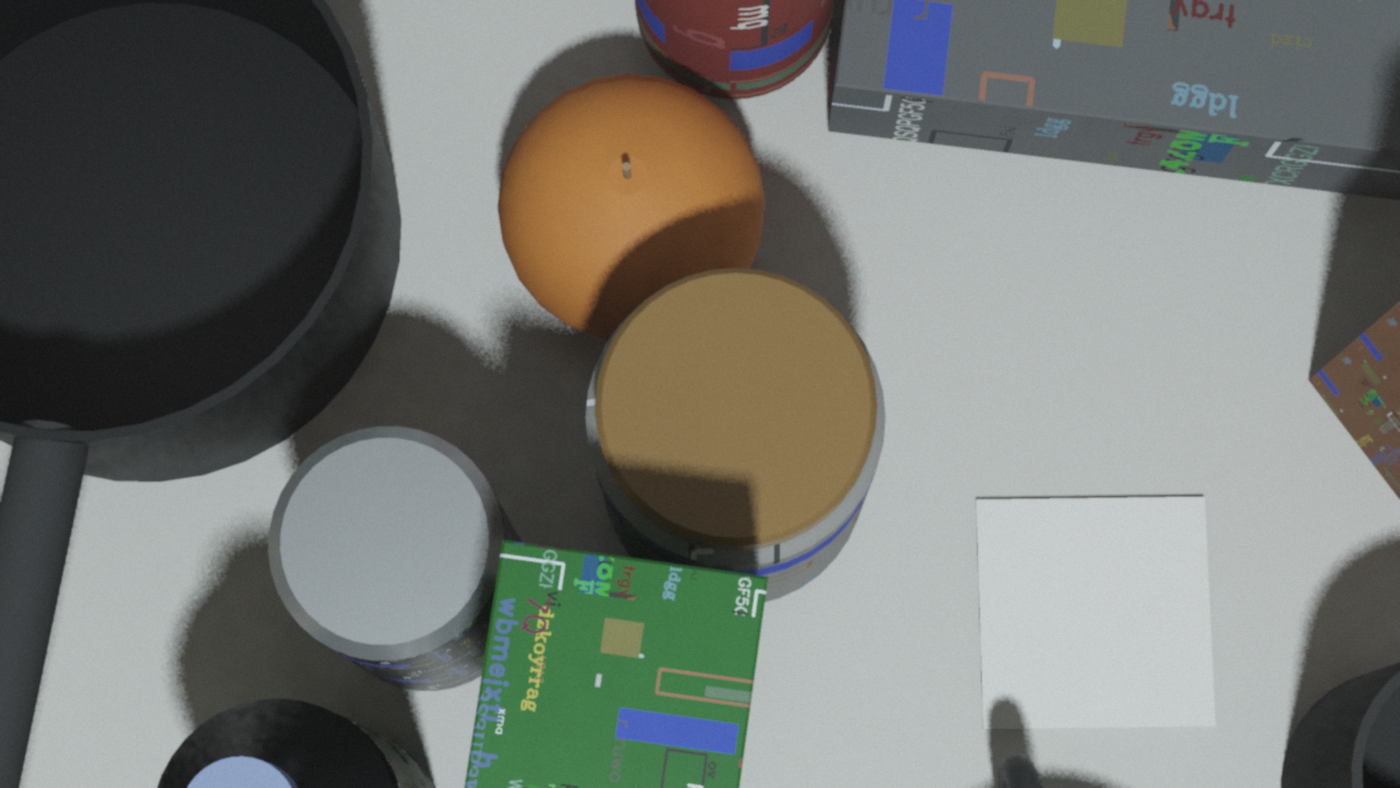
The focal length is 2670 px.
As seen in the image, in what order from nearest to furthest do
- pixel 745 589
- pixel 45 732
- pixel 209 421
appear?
pixel 745 589
pixel 209 421
pixel 45 732

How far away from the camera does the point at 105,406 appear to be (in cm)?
86.9

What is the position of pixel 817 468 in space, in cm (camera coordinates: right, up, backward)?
(3.2, -2.0, -73.2)

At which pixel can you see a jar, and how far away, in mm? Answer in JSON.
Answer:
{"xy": [736, 427], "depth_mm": 735}

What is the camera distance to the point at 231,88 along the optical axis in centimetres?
88.8

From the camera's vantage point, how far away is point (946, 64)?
32.96 inches

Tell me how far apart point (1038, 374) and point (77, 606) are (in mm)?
320

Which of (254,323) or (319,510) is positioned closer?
(319,510)

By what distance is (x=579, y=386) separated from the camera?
0.87 m

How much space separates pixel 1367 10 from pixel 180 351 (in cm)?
39.6

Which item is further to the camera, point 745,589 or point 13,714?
point 13,714

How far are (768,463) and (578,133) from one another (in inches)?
5.44

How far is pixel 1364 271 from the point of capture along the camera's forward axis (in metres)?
0.88

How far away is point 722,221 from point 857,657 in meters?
0.15

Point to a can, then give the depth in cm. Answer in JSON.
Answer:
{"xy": [392, 555], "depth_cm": 74.0}

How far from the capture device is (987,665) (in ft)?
2.80

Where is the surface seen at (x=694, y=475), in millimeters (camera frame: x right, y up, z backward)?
(-2, -22, -732)

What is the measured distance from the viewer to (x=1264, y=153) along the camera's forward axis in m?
0.85

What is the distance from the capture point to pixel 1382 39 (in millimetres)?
838
